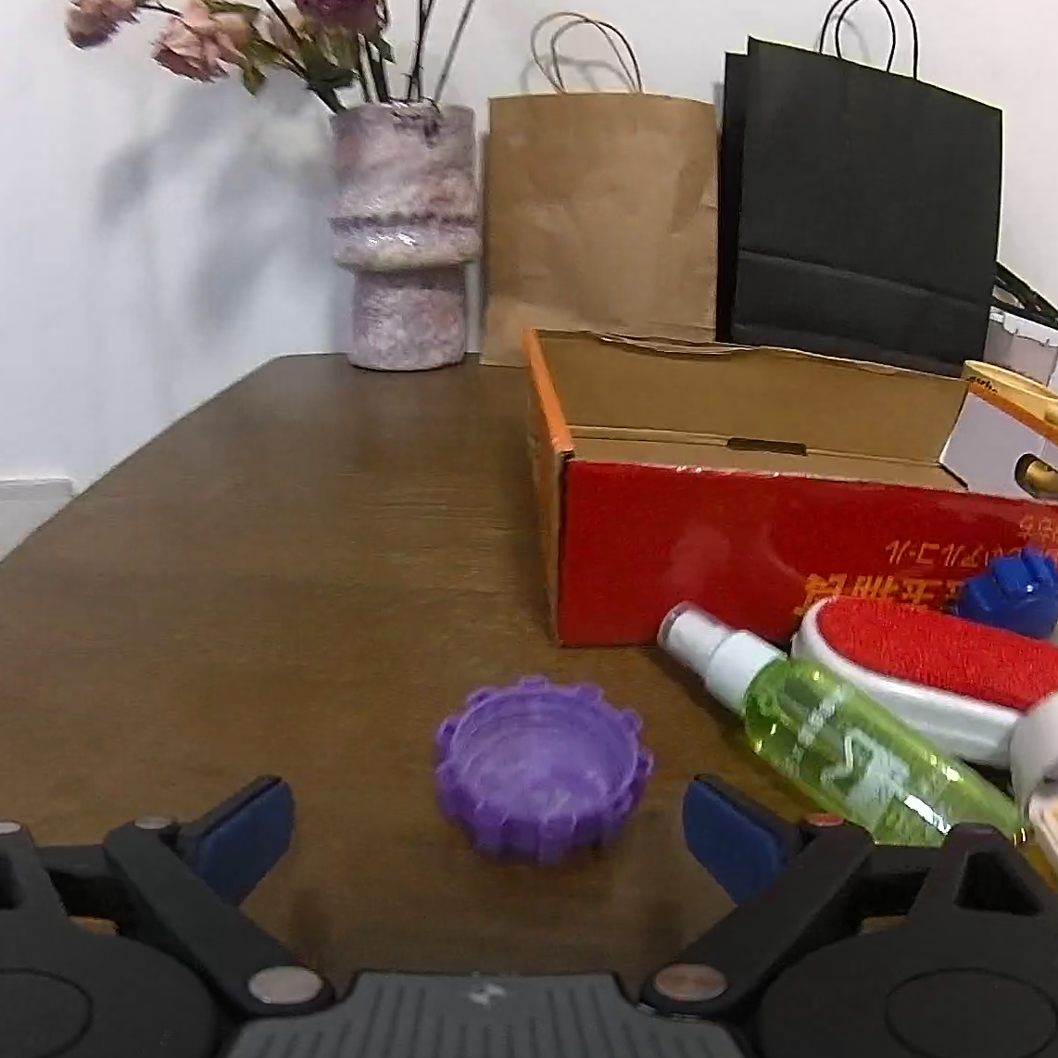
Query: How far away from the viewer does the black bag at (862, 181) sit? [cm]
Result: 43cm, roughly.
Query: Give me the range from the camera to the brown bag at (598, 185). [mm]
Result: Looks like 512mm.
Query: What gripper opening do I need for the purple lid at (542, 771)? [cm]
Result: It measures about 5cm.
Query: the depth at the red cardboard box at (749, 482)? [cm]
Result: Close to 21cm.
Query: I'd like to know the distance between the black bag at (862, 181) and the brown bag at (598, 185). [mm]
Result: About 231mm, straight-line.
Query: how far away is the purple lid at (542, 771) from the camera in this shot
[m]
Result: Somewhere near 0.17m.
